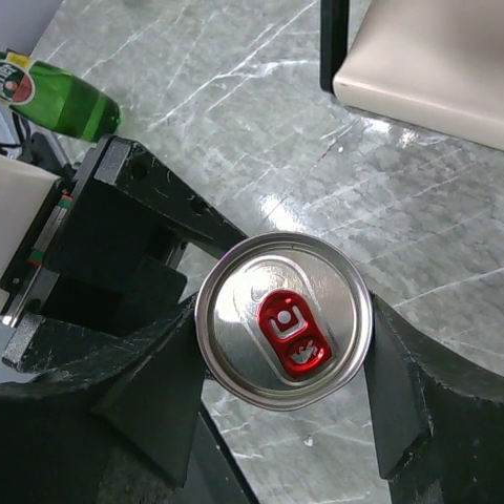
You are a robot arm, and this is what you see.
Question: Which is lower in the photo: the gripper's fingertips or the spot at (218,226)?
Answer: In the photo, the gripper's fingertips appear lower than the spot at (218,226).

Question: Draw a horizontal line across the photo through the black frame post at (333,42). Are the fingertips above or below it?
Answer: The fingertips appear below the black frame post at (333,42) in the photo.

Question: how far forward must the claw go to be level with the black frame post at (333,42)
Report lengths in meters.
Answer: Looks like 0.251 m.

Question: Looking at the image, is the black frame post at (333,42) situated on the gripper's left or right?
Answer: Right, as far as I can tell.

